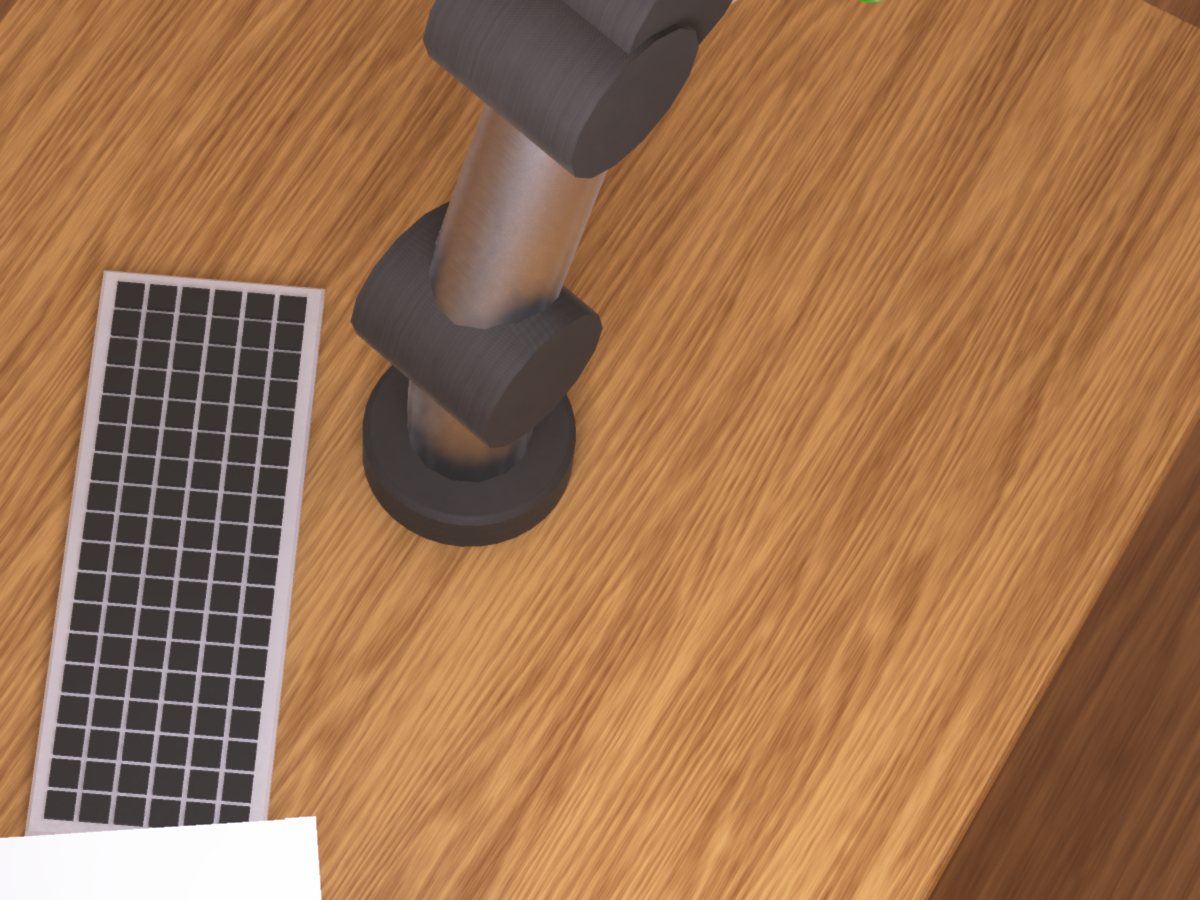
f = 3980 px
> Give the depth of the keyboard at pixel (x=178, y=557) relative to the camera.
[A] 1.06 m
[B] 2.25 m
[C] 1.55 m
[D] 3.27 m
B
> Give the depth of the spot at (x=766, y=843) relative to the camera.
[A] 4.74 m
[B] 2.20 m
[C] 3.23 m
B
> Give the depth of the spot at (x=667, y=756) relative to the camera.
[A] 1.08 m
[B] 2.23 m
B
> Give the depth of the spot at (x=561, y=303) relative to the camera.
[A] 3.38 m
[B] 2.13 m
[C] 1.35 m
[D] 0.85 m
B
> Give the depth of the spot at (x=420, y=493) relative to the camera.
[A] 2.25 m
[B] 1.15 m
A
